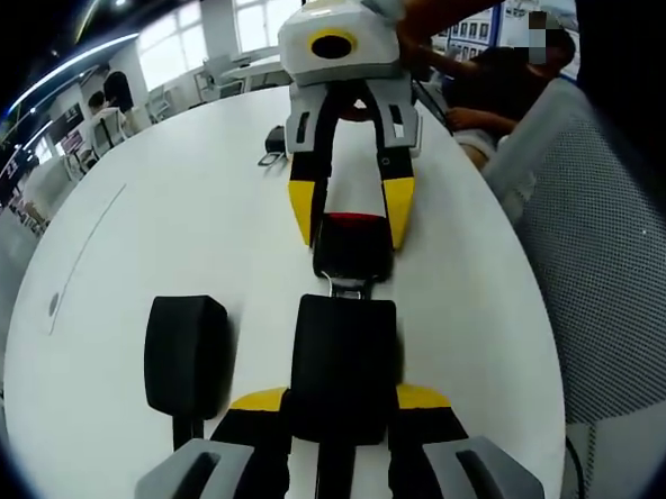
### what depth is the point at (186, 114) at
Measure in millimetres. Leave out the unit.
544

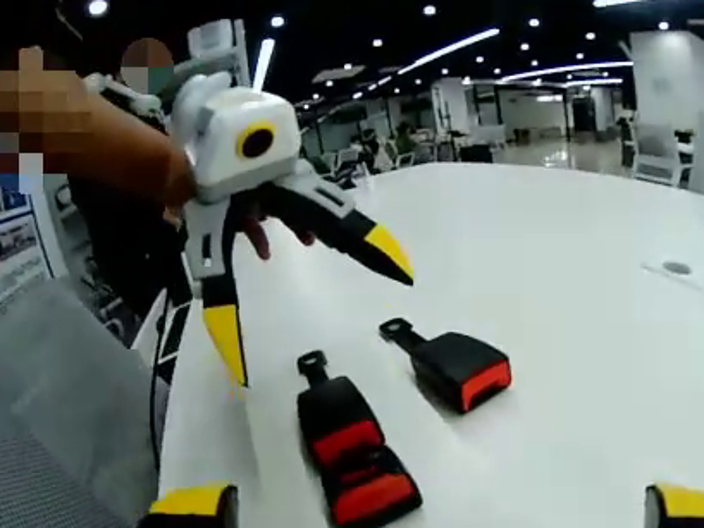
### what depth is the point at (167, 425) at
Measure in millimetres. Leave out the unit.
306

